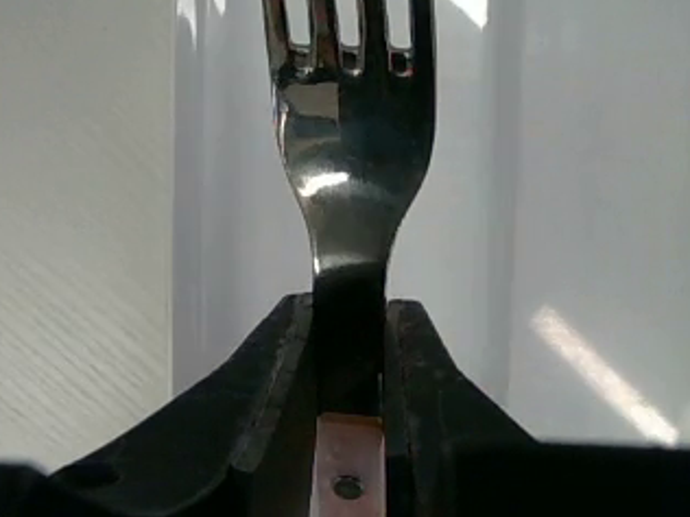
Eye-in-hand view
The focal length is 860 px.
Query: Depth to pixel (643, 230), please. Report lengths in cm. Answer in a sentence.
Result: In camera coordinates, pixel (643, 230) has a depth of 27.7 cm.
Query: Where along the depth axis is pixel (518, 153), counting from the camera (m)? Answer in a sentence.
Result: The range from the camera to pixel (518, 153) is 0.274 m.
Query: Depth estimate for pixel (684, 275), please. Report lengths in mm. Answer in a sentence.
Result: Relative to the camera, pixel (684, 275) sits at a depth of 280 mm.
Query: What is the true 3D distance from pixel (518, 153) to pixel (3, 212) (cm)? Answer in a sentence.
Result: The vector from pixel (518, 153) to pixel (3, 212) has a length of 17.0 cm.
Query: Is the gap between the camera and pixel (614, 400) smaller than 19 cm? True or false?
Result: false
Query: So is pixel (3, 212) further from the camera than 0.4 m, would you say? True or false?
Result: false
